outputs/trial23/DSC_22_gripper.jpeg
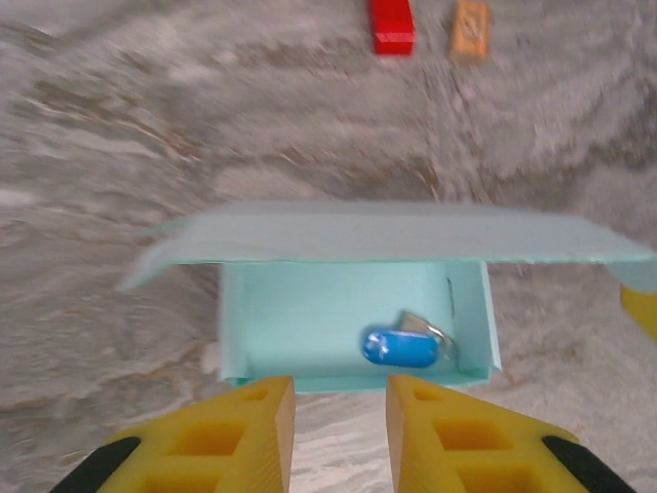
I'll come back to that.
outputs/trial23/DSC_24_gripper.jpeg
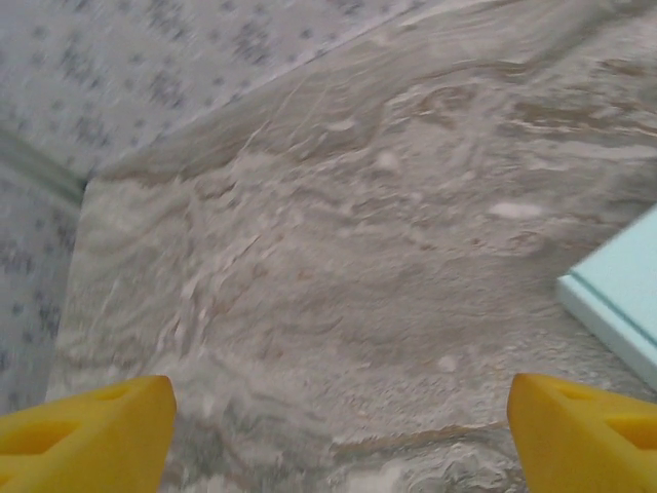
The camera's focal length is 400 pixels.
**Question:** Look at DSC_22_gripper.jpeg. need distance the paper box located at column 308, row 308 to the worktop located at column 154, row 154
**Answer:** Around 159 mm.

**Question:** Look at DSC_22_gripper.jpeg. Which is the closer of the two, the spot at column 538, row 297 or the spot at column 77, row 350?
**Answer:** The spot at column 77, row 350.

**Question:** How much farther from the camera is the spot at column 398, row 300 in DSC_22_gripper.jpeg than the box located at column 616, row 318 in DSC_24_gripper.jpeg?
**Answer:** 86 mm.

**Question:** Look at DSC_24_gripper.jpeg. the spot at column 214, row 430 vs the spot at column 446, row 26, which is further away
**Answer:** The spot at column 446, row 26.

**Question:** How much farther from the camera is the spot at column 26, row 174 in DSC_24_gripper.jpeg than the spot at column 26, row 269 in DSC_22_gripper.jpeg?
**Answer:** 224 mm.

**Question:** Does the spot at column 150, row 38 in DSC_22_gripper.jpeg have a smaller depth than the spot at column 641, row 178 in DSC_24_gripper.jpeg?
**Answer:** No.

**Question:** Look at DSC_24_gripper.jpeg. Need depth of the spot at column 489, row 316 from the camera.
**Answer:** Around 251 mm.

